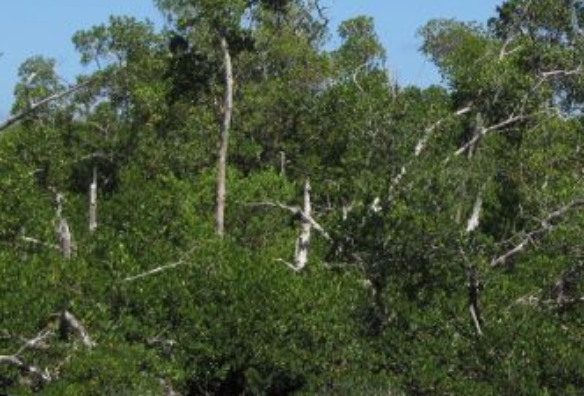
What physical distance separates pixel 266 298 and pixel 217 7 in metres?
8.42

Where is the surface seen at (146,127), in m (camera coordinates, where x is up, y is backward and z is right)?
(2.30, -47.09, -4.74)

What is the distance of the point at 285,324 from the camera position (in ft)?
86.4

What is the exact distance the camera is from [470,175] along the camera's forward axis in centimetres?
2743

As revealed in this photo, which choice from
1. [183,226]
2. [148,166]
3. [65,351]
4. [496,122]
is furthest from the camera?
[148,166]

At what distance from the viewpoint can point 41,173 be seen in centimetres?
4862

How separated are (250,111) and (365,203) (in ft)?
59.0

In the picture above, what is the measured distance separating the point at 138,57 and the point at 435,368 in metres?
26.6

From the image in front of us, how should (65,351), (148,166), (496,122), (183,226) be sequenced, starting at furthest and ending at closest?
1. (148,166)
2. (496,122)
3. (183,226)
4. (65,351)

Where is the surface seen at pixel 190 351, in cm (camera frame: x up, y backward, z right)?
(-282, -2661, -186)

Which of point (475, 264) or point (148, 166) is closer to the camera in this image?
point (475, 264)

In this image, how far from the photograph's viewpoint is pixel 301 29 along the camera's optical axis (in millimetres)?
52537

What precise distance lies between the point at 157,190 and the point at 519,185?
9.90m

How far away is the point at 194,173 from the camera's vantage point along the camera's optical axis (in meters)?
44.5

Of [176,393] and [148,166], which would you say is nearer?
[176,393]

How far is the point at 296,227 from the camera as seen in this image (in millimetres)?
35098

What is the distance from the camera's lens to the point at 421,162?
27408 millimetres

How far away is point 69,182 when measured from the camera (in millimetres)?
50188

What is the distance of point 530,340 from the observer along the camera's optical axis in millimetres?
25589

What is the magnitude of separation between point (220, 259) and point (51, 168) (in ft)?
73.5

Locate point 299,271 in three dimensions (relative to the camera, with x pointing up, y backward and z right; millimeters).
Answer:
(-1470, -28623, 160)

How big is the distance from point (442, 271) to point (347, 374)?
2.61 meters

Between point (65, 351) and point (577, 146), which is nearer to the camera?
point (65, 351)
